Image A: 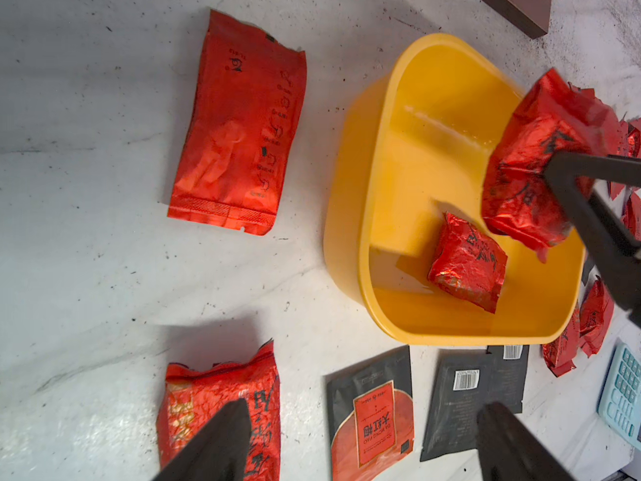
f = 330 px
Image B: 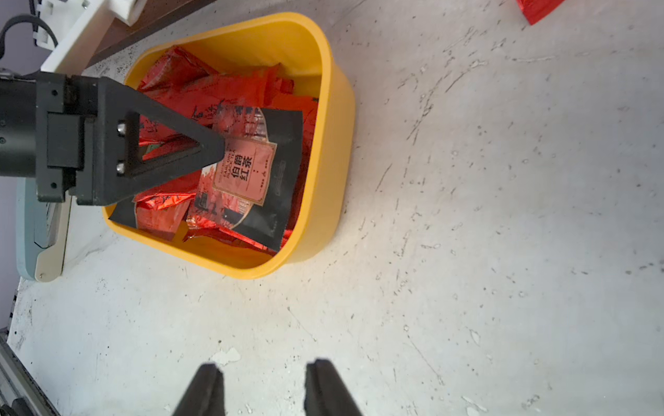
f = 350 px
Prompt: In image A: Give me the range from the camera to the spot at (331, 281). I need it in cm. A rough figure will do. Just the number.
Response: 23

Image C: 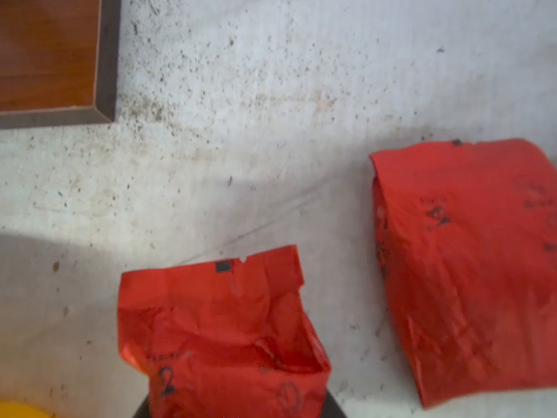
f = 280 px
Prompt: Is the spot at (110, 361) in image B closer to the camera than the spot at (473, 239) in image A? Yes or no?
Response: no

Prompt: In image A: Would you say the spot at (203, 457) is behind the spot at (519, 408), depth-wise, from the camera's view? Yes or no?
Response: no

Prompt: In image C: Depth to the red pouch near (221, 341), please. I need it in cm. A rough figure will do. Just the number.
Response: 7

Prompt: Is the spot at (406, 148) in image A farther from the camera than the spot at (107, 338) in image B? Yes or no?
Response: no

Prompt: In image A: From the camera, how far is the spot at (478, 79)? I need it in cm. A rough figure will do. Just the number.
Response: 20

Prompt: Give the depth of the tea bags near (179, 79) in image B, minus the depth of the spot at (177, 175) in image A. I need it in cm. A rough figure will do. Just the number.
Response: 11

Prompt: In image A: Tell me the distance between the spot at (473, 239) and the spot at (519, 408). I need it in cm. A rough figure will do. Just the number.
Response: 23

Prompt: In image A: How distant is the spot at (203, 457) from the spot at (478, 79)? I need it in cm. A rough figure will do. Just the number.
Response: 22

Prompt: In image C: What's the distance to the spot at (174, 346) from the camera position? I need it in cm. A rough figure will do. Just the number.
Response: 7

